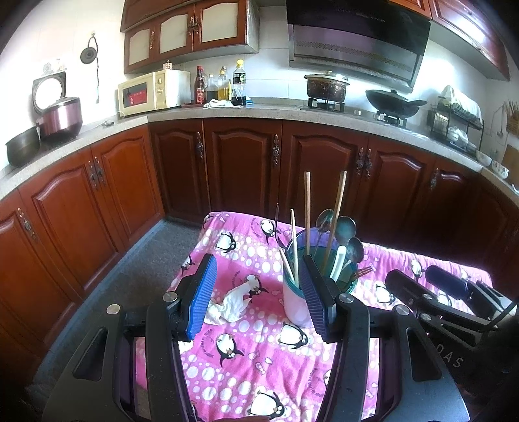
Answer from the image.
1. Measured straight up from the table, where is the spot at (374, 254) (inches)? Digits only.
1.9
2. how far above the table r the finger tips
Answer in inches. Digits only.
9.1
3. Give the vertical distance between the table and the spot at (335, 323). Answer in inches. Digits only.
10.1
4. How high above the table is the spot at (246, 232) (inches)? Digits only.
1.4
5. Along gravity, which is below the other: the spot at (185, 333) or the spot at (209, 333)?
spot at (209, 333)
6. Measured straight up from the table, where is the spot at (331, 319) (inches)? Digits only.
10.1
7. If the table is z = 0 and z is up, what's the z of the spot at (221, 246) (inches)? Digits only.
0.8
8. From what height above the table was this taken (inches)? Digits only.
13.2
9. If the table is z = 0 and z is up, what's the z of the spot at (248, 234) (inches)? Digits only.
1.4
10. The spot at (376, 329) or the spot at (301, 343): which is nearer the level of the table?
spot at (301, 343)
